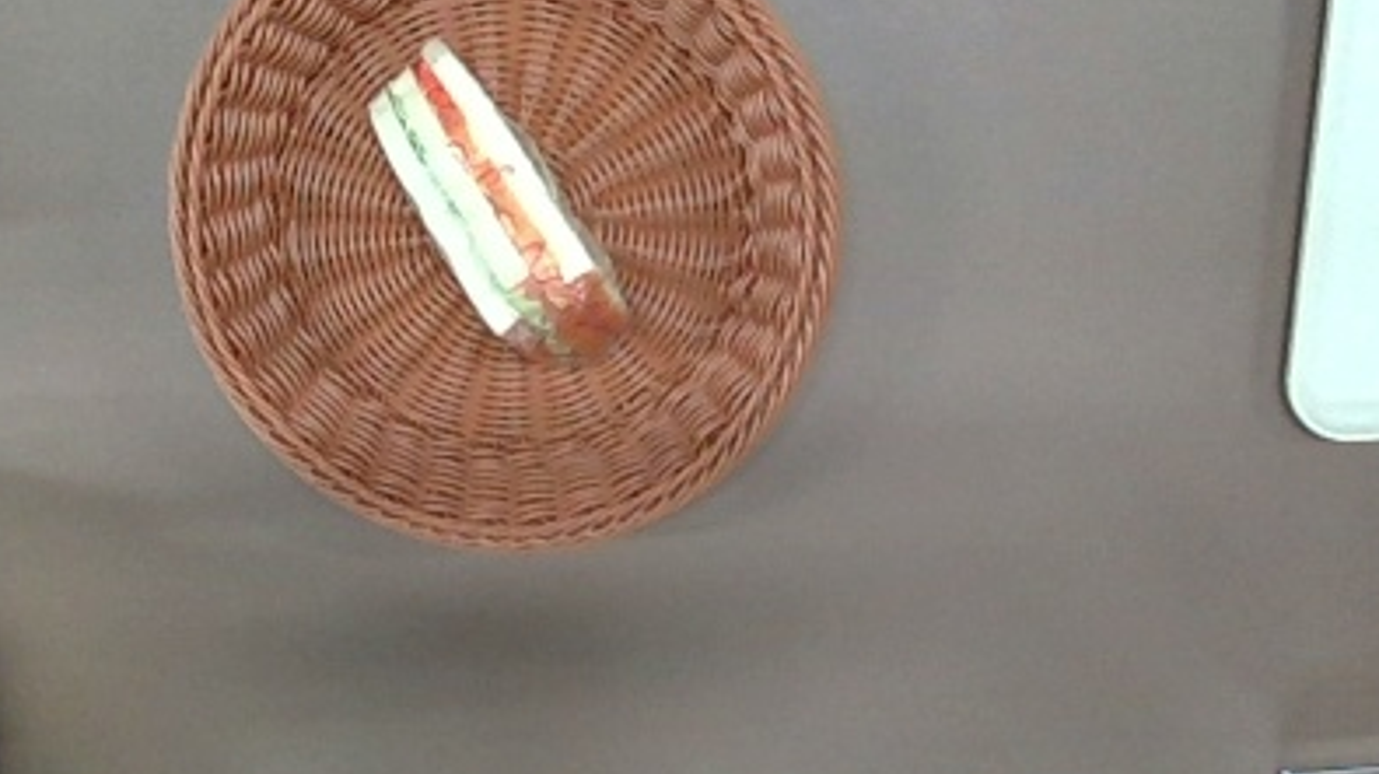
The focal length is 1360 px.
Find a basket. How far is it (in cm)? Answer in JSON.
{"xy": [614, 36], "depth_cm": 60.9}
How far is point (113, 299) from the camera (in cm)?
65.2
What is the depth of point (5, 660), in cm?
70.5
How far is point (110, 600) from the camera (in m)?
0.70
